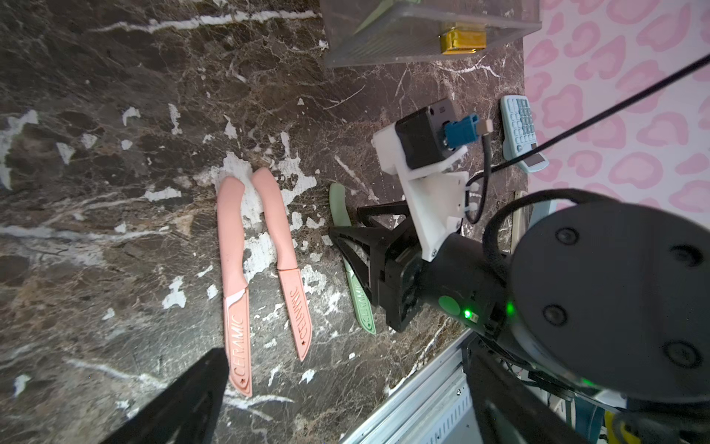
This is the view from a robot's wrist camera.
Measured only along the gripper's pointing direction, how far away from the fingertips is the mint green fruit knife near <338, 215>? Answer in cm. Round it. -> ~17 centimetres.
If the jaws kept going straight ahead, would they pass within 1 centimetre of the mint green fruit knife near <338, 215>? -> No.
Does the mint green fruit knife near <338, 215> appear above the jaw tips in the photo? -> Yes.
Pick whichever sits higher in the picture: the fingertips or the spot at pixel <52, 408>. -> The fingertips.
